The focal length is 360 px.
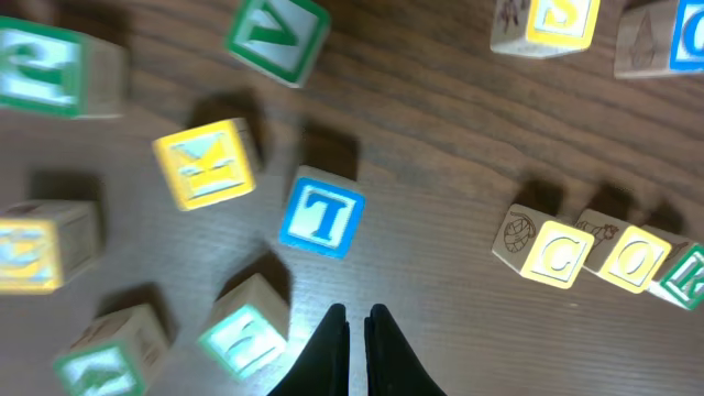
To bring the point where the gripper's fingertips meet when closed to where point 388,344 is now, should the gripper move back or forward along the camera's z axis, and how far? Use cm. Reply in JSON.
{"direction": "back", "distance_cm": 2.5}

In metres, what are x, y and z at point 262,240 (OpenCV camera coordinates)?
(-0.047, 0.021, 0.182)

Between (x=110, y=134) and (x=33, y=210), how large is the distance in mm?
44

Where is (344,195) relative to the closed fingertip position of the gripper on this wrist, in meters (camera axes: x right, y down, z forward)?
(-0.003, -0.035, 0.055)

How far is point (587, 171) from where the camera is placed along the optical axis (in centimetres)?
19.5

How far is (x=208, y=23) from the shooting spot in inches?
6.12

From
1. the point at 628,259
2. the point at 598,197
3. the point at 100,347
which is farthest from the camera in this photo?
the point at 598,197

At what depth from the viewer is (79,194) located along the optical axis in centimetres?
16.6

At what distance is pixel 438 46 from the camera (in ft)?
0.557

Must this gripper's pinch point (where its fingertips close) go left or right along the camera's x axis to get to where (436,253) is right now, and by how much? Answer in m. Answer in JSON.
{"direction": "right", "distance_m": 0.046}

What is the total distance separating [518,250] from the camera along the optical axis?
17.7 cm

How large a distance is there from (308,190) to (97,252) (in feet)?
0.364

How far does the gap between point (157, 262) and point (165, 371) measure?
6.4 centimetres

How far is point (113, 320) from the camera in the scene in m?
0.173

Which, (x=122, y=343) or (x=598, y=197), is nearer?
(x=122, y=343)

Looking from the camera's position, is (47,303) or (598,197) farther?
(598,197)

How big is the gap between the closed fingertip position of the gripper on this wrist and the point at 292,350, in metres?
0.121

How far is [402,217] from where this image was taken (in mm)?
188

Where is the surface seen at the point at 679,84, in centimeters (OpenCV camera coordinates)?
(17.4, -6.1, 18.9)

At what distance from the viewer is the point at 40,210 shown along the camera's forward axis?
0.492 ft

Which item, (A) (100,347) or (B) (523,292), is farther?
(B) (523,292)

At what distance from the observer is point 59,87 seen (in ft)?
0.419

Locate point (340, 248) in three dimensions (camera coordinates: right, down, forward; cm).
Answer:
(-0.6, 2.2, 15.5)

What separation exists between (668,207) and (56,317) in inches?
13.38

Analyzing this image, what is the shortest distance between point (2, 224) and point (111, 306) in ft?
0.210

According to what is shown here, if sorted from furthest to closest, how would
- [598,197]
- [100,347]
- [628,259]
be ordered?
1. [598,197]
2. [628,259]
3. [100,347]

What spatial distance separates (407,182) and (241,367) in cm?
11.9
